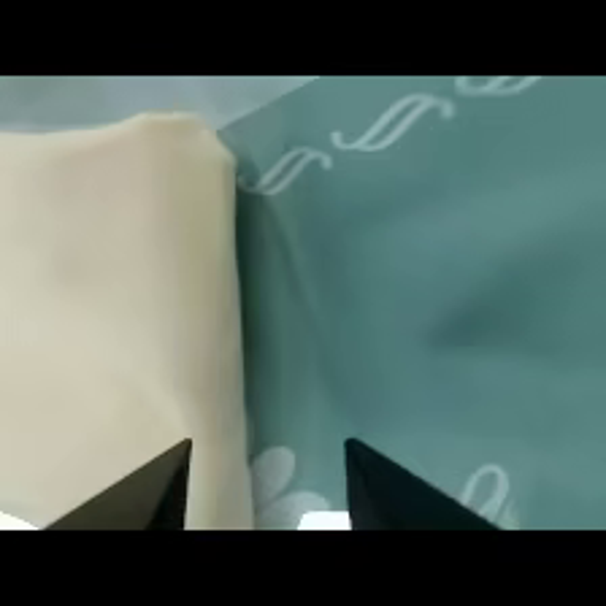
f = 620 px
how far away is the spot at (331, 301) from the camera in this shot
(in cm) 18.8 cm
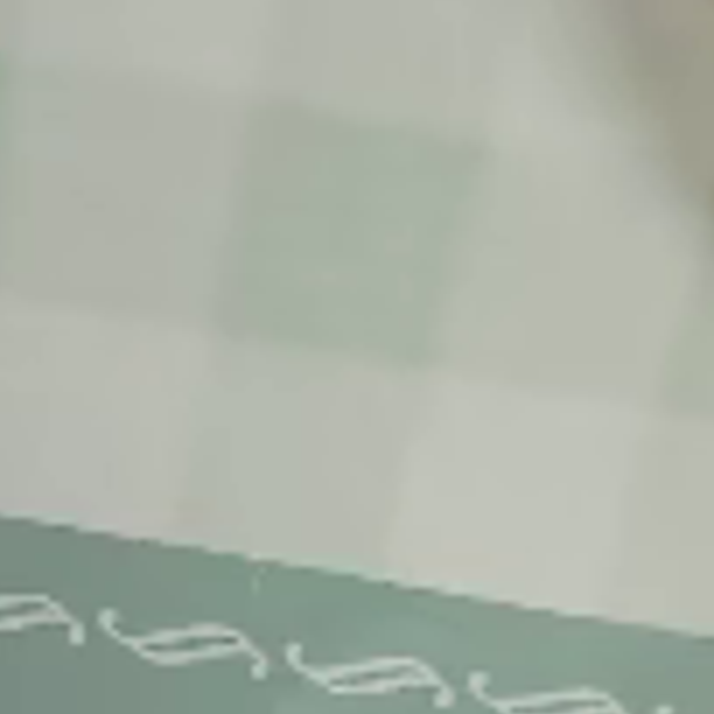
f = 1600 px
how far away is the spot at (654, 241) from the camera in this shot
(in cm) 29.8 cm
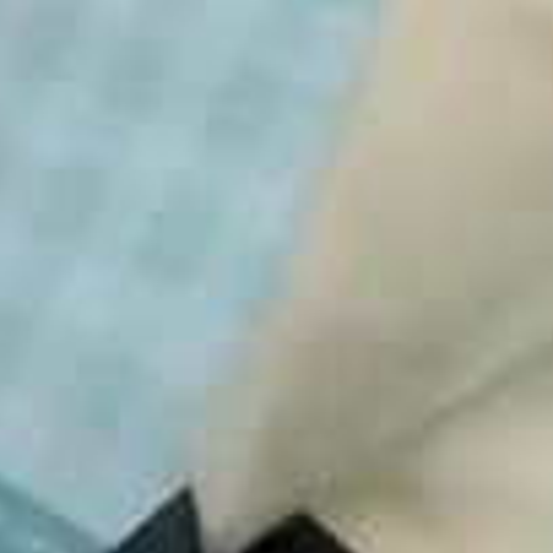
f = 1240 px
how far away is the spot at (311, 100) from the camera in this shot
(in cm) 61.6 cm
